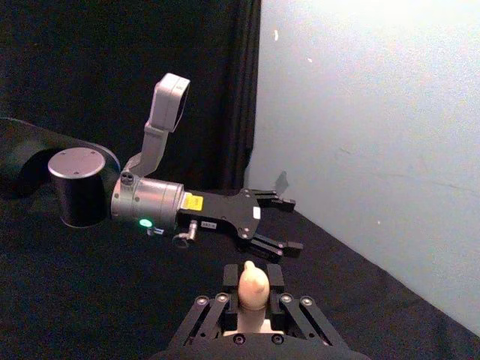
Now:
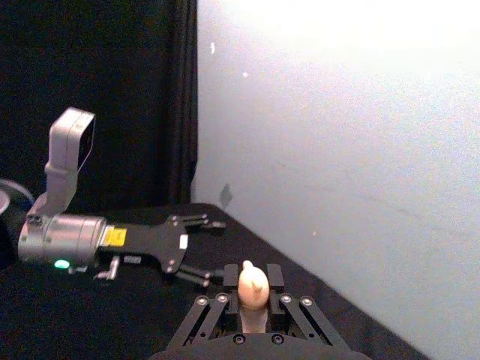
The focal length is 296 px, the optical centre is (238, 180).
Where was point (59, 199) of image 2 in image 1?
[153, 159]
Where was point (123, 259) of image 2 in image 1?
[200, 224]
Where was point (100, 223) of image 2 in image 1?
[180, 188]
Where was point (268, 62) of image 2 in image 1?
[337, 46]
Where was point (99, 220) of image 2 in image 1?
[179, 186]
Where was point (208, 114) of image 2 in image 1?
[268, 102]
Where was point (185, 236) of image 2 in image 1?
[258, 208]
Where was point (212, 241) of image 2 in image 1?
[269, 225]
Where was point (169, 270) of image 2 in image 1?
[244, 236]
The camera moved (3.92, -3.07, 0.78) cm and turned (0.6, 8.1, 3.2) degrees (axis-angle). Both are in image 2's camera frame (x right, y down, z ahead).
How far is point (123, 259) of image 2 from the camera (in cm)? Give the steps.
Same point in image 1: (200, 224)
Lens distortion: small
Without the rotation = (200, 224) rotated by (-0.6, -8.1, -3.2) degrees = (159, 232)
Disparity in x = 159 - 123 = 36 px
Pixels from centre = 159 - 238 = -79 px
Depth = (focal length * move right - pixels from centre * move ahead) / disparity = (296 * 3.92 - (-79) * 0.78) / 36 = (1160.32 - (-61.62)) / 36 = 1221.94 / 36 = 33.9 cm
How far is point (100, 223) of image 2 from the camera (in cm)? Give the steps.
Same point in image 1: (180, 188)
Lens distortion: small
Without the rotation = (180, 188) rotated by (-0.6, -8.1, -3.2) degrees = (136, 196)
Disparity in x = 136 - 100 = 36 px
Pixels from centre = 136 - 238 = -102 px
Depth = (focal length * move right - pixels from centre * move ahead) / disparity = (296 * 3.92 - (-102) * 0.78) / 36 = (1160.32 - (-79.56)) / 36 = 1239.88 / 36 = 34.4 cm
